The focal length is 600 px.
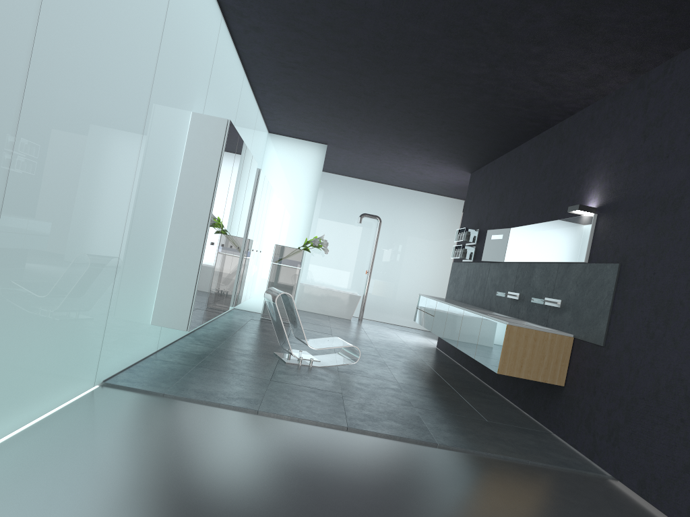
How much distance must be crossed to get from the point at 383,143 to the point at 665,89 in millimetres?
6439

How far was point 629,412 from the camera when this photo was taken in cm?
505

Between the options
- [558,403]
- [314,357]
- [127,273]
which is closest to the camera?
[127,273]

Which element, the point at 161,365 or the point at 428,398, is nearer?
the point at 161,365

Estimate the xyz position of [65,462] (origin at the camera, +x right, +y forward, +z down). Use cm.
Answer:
(-152, 326, 104)

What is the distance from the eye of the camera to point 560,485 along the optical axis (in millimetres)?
4634

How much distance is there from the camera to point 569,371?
6315 mm

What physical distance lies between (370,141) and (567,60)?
19.1 ft

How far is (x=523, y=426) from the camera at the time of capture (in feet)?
21.2

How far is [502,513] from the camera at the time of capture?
3783 mm

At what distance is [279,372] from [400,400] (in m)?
1.39

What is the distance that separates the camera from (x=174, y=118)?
5509 mm

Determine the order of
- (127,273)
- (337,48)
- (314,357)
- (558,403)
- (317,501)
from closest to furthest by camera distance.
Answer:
(317,501)
(127,273)
(558,403)
(337,48)
(314,357)

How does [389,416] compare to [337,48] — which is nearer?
[389,416]

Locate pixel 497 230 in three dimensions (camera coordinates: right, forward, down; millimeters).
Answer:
(2464, 9645, -662)

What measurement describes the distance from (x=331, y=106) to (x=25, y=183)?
695 centimetres

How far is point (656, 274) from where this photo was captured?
505cm

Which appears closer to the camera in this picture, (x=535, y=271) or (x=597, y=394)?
(x=597, y=394)

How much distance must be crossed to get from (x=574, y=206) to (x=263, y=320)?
6.69 metres

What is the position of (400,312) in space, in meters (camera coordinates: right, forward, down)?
(1.54, 16.59, 1.14)

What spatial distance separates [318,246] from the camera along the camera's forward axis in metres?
11.8

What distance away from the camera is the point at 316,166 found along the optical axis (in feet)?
41.3

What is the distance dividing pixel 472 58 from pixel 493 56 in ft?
0.87
